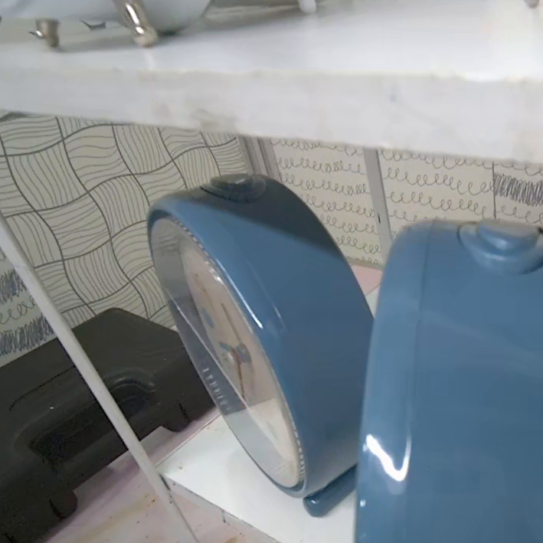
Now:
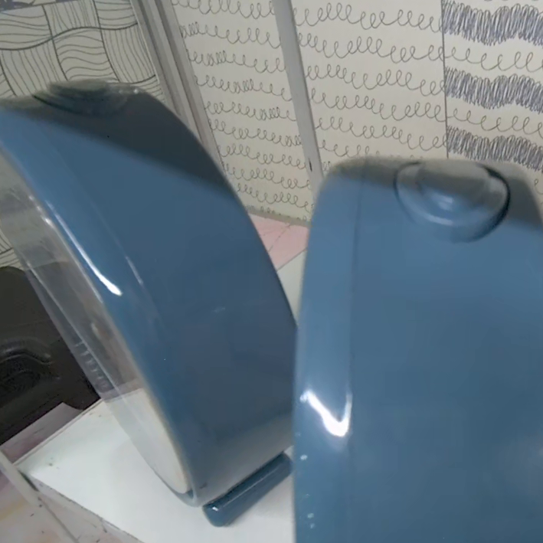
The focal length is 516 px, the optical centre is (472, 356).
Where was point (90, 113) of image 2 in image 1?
[242, 200]
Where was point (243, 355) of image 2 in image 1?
[347, 376]
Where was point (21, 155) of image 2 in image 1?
[204, 235]
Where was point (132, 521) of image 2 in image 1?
[248, 513]
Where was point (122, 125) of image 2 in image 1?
[265, 209]
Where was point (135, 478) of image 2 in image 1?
[247, 479]
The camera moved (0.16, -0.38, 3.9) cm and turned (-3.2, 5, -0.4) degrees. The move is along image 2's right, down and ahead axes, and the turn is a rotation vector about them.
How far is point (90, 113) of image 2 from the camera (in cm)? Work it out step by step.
Match in image 1: (242, 200)
Lens distortion: small, but non-square pixels can throw off triangulation
Estimated depth ≈ 12.8 cm
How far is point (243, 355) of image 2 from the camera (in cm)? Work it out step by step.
Match in image 1: (347, 376)
Lens distortion: small
Without the rotation = (347, 376) rotated by (3.2, -5, 0.4) degrees = (298, 346)
Parallax in x = 298 - 243 = 55 px
Pixels from centre = 298 - 472 = -174 px
Depth = (focal length × move right - pixels from centre × move ahead) / parallax = (516 × 0.16 - (-174) × 3.9) / 55 = (82.56 - (-678.6)) / 55 = 761.16 / 55 = 13.8 cm
